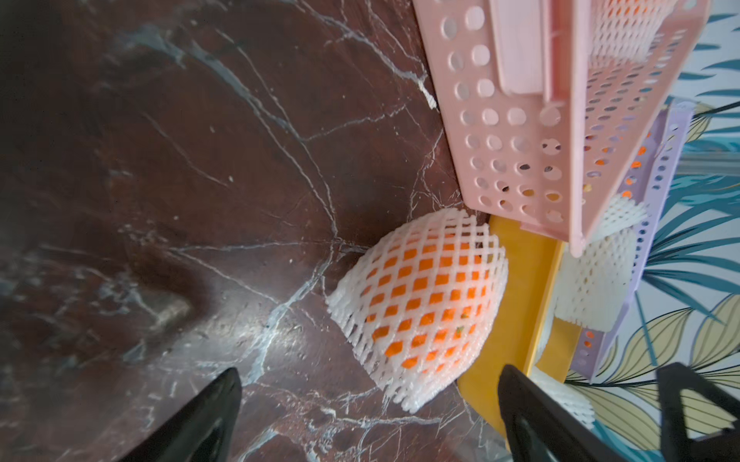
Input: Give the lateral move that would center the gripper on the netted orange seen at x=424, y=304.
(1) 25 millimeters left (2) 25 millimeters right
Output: (2)
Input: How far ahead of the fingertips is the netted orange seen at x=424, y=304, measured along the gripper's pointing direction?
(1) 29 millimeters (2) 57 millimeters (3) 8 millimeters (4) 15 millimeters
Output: (1)
